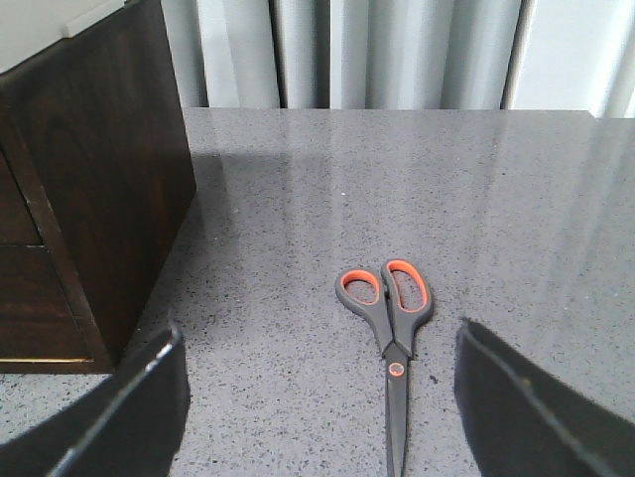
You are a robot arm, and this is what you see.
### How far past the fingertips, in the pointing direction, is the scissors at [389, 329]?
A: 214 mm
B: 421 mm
A

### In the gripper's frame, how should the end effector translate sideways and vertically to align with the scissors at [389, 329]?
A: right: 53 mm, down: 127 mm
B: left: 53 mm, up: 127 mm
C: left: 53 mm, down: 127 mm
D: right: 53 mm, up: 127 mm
A

